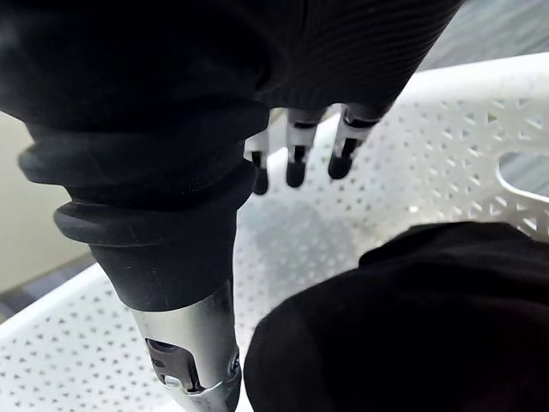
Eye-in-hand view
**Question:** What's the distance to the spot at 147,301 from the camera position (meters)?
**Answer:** 0.067 m

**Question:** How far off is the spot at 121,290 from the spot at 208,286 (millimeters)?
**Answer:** 22 mm

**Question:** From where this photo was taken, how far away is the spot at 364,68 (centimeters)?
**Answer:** 7.0 cm

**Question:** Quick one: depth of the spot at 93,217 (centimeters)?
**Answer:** 5.4 cm

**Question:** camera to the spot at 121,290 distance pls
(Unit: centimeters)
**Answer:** 6.8 cm

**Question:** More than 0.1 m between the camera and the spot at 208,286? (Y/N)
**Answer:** N

